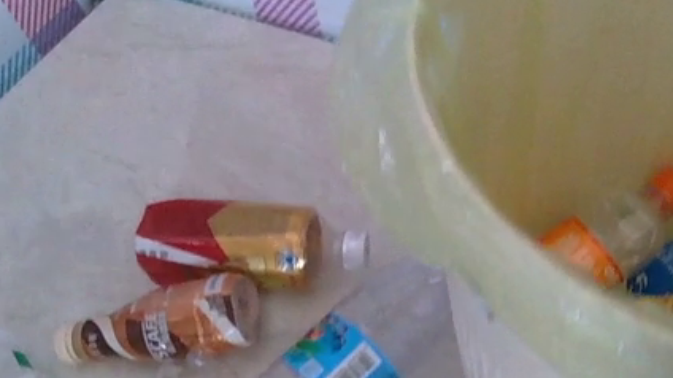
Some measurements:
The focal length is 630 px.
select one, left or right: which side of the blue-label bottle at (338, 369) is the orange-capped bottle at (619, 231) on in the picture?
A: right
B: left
A
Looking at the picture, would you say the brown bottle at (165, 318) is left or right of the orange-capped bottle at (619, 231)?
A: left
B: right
A
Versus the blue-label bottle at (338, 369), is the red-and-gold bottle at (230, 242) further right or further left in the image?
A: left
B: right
A
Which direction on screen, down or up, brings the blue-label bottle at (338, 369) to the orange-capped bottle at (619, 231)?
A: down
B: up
B
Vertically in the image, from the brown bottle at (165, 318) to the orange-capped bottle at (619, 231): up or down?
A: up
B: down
A
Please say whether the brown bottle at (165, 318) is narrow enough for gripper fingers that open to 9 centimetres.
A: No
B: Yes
B
